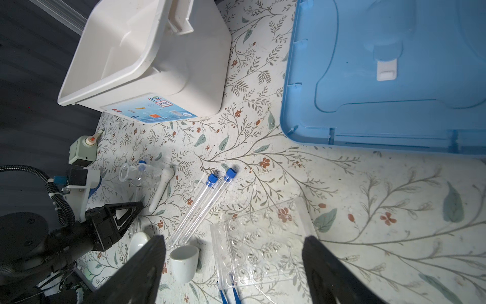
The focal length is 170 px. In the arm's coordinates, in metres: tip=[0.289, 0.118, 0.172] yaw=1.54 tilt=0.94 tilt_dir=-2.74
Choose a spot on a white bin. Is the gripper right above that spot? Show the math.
White bin: at (147, 70)
Going straight down, the gripper lands at: (292, 228)
Offset right in the picture ~ -0.118 m
Offset up in the picture ~ 0.171 m
Picture right, in the arm's axes = (cos(yaw), sin(yaw)) = (cos(1.54), sin(1.54)) = (0.031, 1.000)
Picture up, in the arm's axes = (-sin(yaw), cos(yaw)) = (-1.000, 0.031)
Move = offset right * picture right + offset up * picture up = -0.118 * (0.031, 1.000) + 0.171 * (-1.000, 0.031) = (-0.175, -0.113) m
Target = tip + move = (0.289, 0.118) + (-0.175, -0.113) = (0.114, 0.005) m
Distance to move = sqrt((-0.175)**2 + (-0.113)**2) = 0.208 m
Lined up (within 0.02 m)? 0.208 >= 0.02, so no
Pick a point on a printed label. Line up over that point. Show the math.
Printed label: at (149, 109)
Going straight down, the gripper lands at: (292, 228)
Offset right in the picture ~ -0.236 m
Offset up in the picture ~ 0.202 m
Picture right, in the arm's axes = (cos(yaw), sin(yaw)) = (cos(1.54), sin(1.54)) = (0.031, 1.000)
Picture up, in the arm's axes = (-sin(yaw), cos(yaw)) = (-1.000, 0.031)
Move = offset right * picture right + offset up * picture up = -0.236 * (0.031, 1.000) + 0.202 * (-1.000, 0.031) = (-0.209, -0.230) m
Target = tip + move = (0.289, 0.118) + (-0.209, -0.230) = (0.080, -0.112) m
Distance to move = sqrt((-0.209)**2 + (-0.230)**2) = 0.311 m
Lined up already (within 0.02 m)? 0.311 >= 0.02, so no
